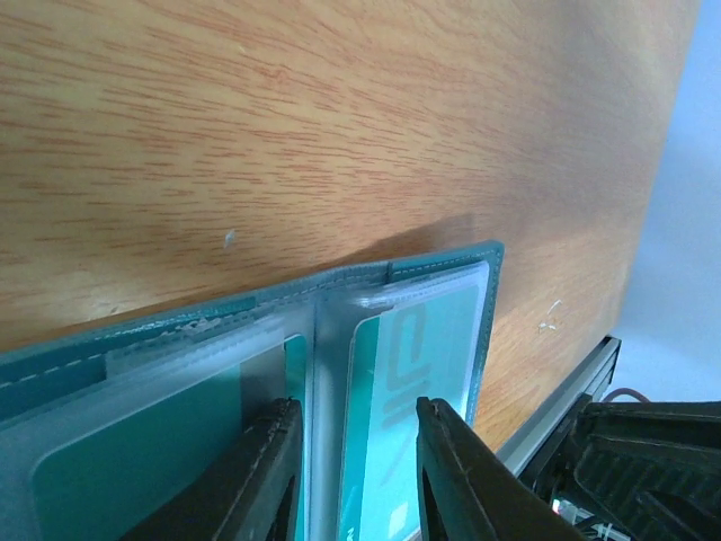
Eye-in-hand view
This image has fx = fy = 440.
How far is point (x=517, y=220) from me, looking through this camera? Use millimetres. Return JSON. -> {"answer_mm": 207}
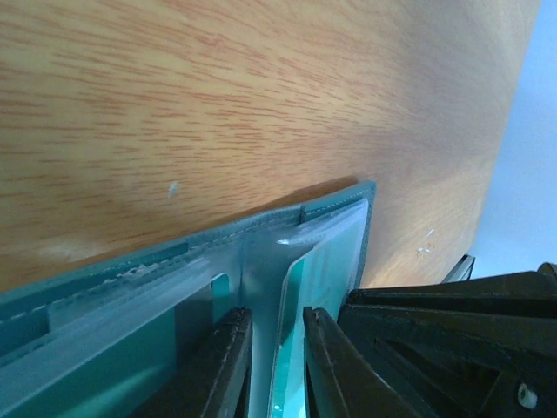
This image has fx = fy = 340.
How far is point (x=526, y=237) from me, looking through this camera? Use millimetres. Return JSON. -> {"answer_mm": 580}
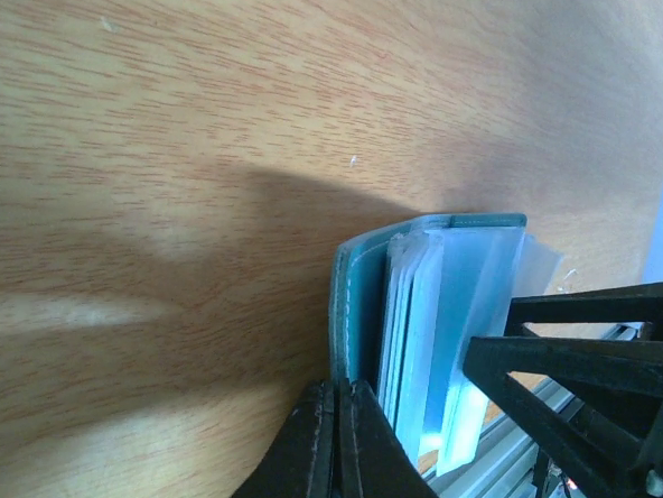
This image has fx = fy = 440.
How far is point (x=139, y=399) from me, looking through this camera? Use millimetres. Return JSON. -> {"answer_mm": 97}
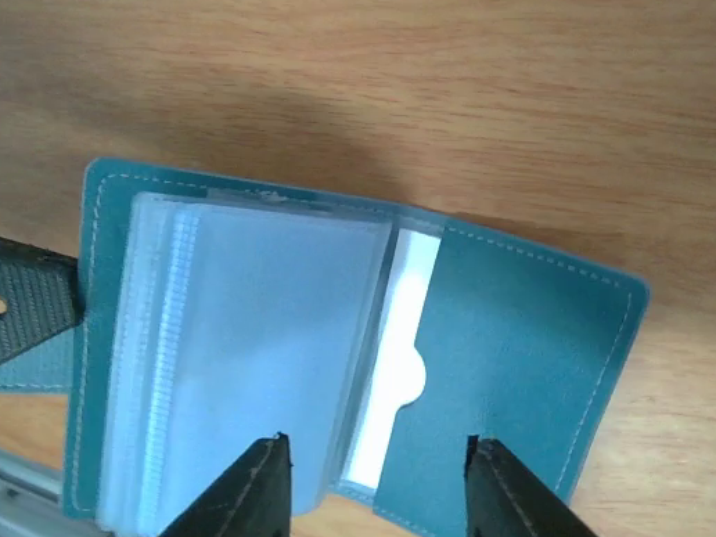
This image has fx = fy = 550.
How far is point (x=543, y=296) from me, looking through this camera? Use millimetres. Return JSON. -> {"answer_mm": 144}
